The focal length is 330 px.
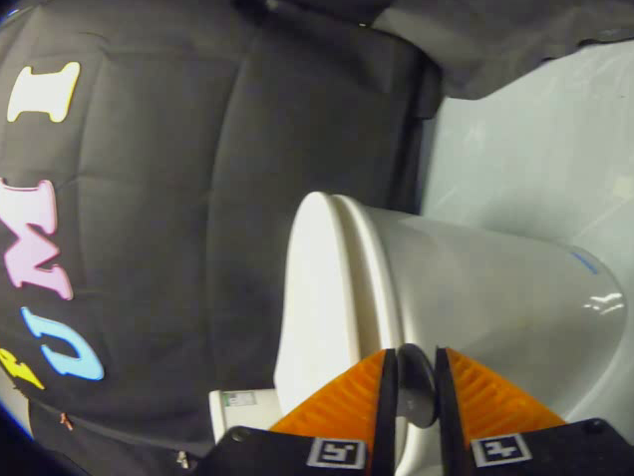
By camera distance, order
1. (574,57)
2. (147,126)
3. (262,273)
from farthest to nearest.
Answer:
(262,273) > (147,126) > (574,57)

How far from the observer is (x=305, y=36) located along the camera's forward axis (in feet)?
1.928

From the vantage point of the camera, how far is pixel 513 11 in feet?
1.208

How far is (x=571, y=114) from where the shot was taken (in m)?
0.341

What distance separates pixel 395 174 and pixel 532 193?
38.1cm

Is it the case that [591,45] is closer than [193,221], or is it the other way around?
[591,45]

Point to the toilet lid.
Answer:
(312, 293)

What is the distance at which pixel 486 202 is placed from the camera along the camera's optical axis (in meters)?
0.536

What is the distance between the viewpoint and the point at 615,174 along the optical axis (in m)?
0.275

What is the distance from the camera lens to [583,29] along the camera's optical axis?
284 millimetres

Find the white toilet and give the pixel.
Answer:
(504, 302)

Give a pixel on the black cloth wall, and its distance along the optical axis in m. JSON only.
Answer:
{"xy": [187, 183], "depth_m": 0.642}

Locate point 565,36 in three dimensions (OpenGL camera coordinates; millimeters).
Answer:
(380, 399, -324)

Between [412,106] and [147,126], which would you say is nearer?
[147,126]

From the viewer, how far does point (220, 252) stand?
2.363ft

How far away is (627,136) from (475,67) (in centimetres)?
42.2

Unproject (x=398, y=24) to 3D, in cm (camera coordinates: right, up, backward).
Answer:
(14.1, 55.6, -57.7)

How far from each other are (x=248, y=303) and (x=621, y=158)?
81.3cm

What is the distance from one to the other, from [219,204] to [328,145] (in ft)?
0.892

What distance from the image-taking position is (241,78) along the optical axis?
1.901ft
